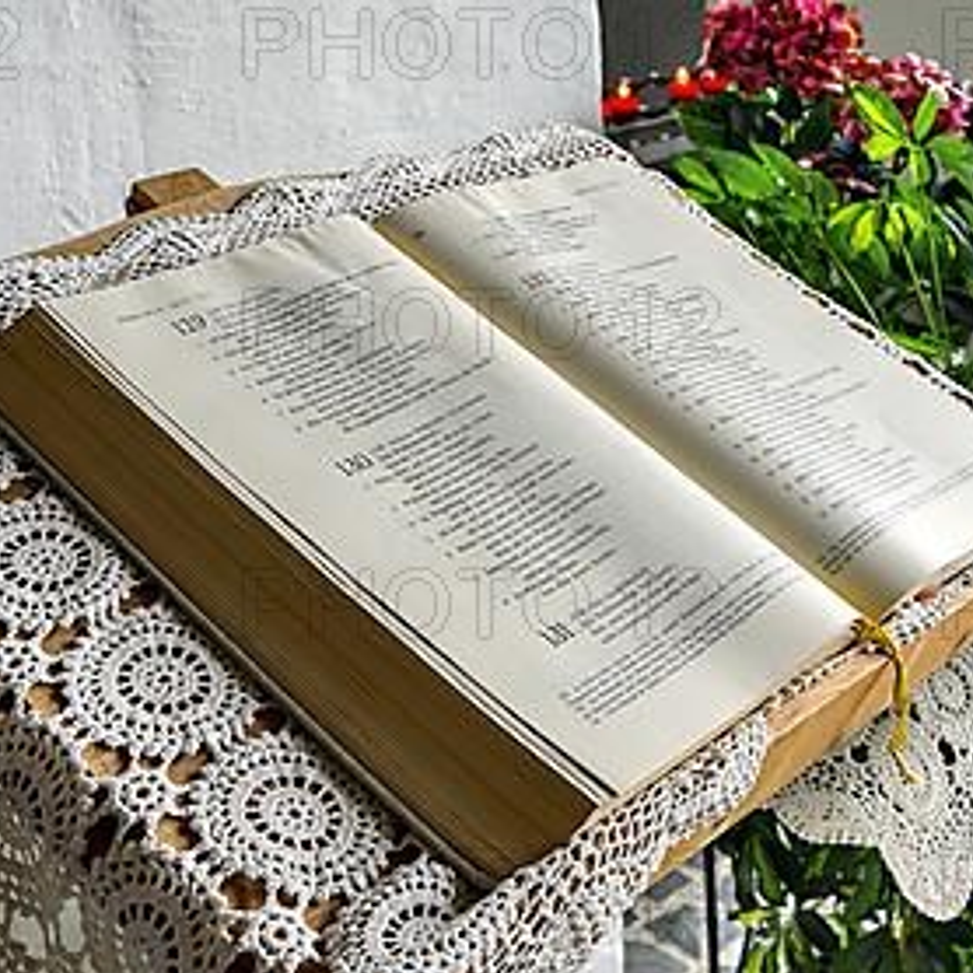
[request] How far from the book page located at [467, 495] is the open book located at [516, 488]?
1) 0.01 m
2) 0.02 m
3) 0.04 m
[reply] 2) 0.02 m
